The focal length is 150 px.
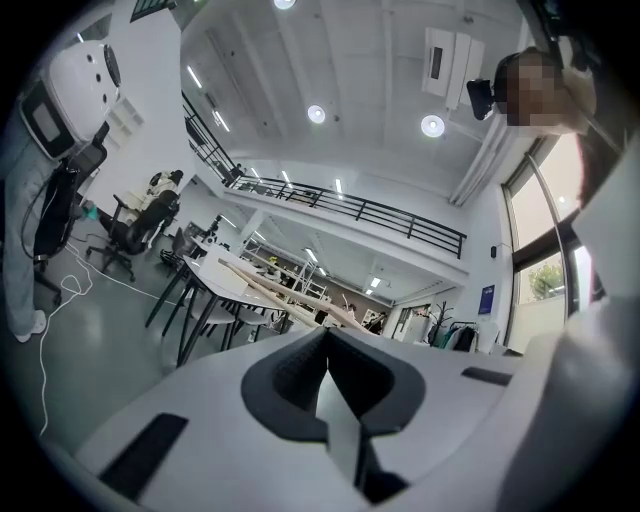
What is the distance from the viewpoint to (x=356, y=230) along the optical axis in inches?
126.99

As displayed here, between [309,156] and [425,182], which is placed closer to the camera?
[425,182]

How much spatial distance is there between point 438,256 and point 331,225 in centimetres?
240.4

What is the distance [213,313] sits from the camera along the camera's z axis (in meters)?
1.019

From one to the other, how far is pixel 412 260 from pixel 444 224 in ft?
5.485

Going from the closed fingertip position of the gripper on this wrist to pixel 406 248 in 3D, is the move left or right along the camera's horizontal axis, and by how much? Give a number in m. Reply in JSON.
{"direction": "right", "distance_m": 1.720}

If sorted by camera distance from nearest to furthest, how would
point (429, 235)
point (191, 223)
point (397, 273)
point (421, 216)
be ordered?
point (429, 235) → point (421, 216) → point (397, 273) → point (191, 223)

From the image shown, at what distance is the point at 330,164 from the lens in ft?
15.286

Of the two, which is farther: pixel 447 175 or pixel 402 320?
pixel 402 320

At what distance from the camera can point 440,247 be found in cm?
297.5

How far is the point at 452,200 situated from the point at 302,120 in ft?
17.606

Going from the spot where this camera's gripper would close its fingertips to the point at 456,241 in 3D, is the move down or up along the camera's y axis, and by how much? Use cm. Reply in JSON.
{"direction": "up", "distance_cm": 37.2}

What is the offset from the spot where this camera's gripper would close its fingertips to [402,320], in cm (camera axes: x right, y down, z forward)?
(347.4, 281.1, 572.1)

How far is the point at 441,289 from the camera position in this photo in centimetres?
313.6

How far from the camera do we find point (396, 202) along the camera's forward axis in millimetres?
3882

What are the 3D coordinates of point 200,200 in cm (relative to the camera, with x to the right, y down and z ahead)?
(-490.8, -219.4, 493.2)

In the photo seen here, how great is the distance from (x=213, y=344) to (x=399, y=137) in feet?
19.618

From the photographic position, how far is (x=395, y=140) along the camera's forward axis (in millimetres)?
3641

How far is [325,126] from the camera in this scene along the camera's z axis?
4207 millimetres

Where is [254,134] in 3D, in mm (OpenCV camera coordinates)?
(-2945, -5235, 5213)

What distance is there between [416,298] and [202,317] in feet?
18.787

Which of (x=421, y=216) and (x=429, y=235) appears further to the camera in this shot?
(x=421, y=216)

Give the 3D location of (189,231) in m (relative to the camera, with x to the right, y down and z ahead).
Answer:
(-5.332, -0.939, 4.889)

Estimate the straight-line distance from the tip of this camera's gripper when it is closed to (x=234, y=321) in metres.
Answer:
1.523

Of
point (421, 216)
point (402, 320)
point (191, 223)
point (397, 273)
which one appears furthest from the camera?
point (402, 320)

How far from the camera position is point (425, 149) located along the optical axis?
3.369m

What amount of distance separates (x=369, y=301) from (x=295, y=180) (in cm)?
671.6
